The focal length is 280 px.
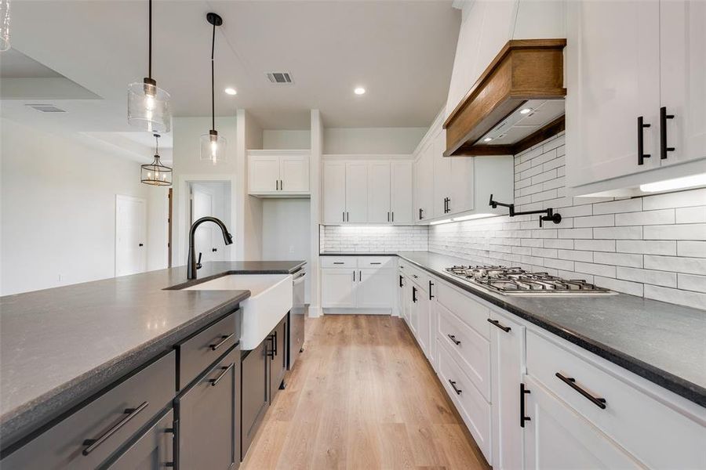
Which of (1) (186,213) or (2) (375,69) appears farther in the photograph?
(1) (186,213)

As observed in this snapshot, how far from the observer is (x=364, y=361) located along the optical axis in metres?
2.75

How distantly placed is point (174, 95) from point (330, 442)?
14.2 feet

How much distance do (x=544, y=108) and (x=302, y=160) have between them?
3465 millimetres

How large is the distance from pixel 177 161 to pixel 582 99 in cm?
491

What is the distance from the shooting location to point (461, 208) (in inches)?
99.4

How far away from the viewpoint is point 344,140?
4855 mm

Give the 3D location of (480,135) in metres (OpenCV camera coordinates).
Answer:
(0.85, -0.67, 1.89)

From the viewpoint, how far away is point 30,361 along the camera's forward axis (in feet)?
1.99

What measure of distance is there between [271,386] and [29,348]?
4.66 ft

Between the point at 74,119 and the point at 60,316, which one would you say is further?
the point at 74,119

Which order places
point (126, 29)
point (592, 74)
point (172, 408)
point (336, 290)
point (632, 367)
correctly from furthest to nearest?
point (336, 290) → point (126, 29) → point (592, 74) → point (172, 408) → point (632, 367)

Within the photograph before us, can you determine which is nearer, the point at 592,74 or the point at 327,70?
the point at 592,74

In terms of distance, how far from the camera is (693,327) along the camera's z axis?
0.84m

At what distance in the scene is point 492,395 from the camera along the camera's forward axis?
4.42 feet

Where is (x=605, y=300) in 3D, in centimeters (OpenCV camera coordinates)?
(107, 28, 119)

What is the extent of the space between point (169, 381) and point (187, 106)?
434 cm

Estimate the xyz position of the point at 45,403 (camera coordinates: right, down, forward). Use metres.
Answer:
(-0.52, 0.29, 0.48)

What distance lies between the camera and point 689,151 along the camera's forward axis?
77cm

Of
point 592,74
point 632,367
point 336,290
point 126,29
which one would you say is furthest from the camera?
point 336,290

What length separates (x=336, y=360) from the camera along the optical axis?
2770 mm

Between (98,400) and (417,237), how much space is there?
4.43 m

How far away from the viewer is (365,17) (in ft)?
7.94
